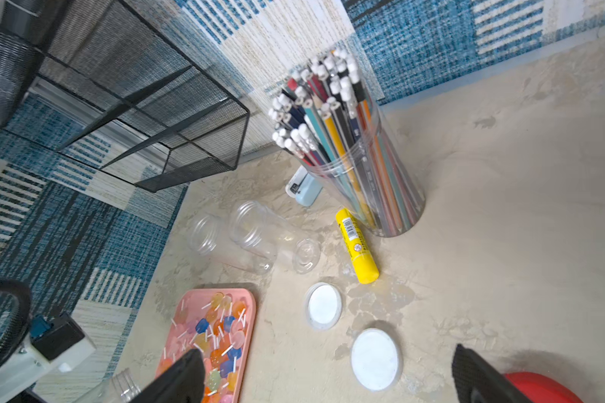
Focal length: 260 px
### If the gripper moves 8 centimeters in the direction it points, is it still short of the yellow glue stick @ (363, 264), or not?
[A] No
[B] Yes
B

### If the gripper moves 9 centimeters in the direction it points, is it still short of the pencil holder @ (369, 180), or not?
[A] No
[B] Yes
B

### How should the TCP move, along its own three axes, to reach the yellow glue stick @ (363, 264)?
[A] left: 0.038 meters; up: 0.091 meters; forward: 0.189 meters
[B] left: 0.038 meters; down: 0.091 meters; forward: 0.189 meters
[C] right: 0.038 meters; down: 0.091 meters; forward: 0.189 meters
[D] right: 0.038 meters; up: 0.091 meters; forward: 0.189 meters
C

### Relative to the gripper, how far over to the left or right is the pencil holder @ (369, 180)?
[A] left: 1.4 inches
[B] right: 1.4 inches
B

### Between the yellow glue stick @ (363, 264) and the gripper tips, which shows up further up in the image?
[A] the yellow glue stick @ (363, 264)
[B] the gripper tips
A

